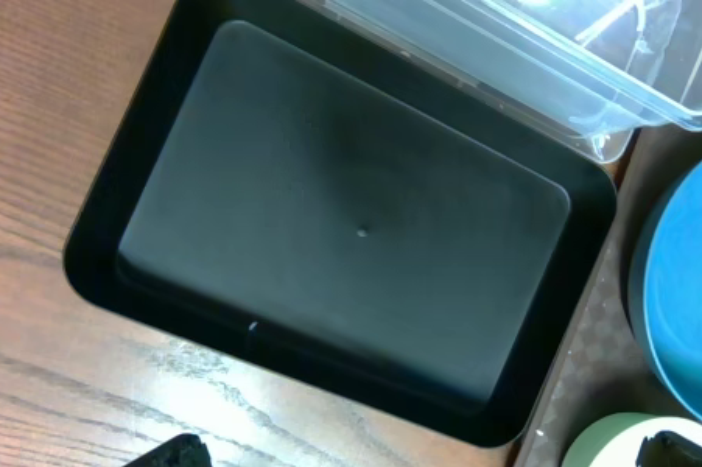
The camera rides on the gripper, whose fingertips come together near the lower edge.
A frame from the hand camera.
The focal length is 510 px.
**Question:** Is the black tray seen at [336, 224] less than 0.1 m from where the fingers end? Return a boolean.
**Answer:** False

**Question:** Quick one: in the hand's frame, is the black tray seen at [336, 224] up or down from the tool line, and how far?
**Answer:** 0.035 m down

